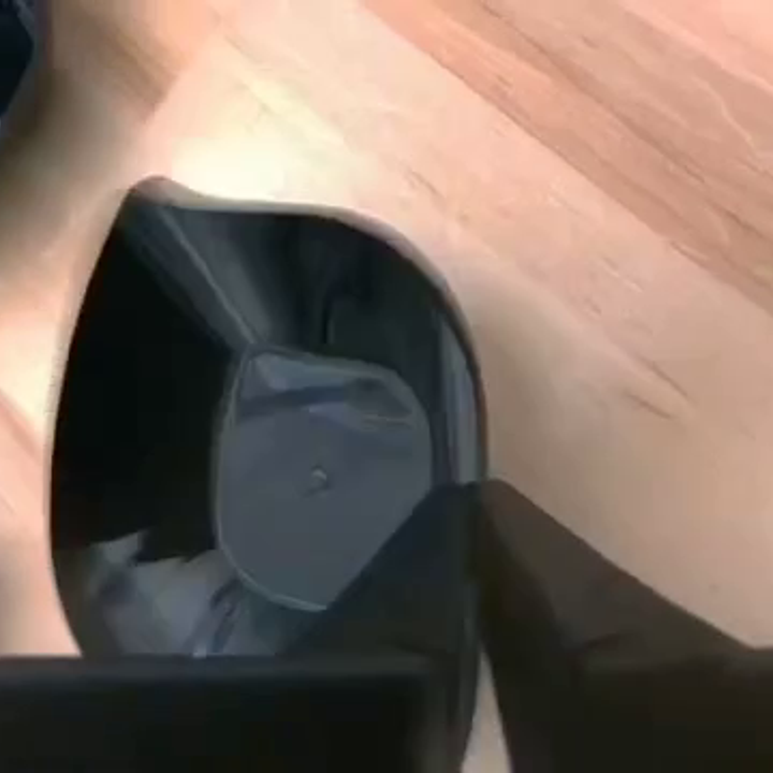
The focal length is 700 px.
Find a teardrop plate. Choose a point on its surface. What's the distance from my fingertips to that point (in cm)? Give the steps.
Where the fingertips would meet: at (475, 512), depth ≈ 10.9 cm
Teardrop plate: at (265, 484), depth ≈ 13.3 cm
Forward = object depth - fingertip depth = 13.3 - 10.9 = 2.4 cm
Right of the fingertips ≈ -3.8 cm
Down from the fingertips ≈ -0.1 cm
Distance = sqrt(forward^2 + right^2 + down^2) = sqrt(2.4^2 + (-3.8)^2 + (-0.1)^2) = 4.5 cm
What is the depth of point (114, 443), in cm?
13.3
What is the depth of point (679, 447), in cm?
11.9
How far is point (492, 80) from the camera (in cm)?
13.3
